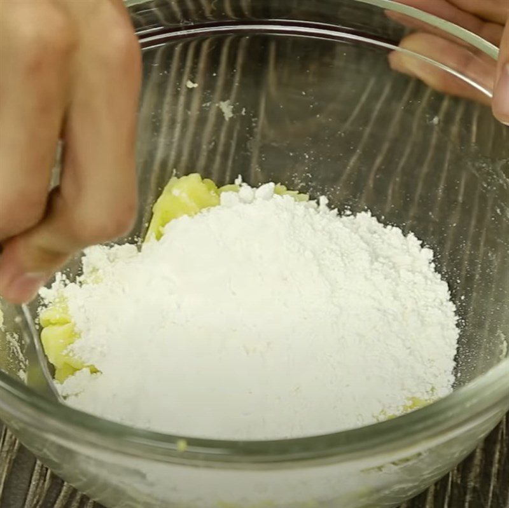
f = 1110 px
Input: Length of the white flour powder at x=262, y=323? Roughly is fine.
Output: 6 in.
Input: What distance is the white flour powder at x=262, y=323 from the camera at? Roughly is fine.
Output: 17 in.
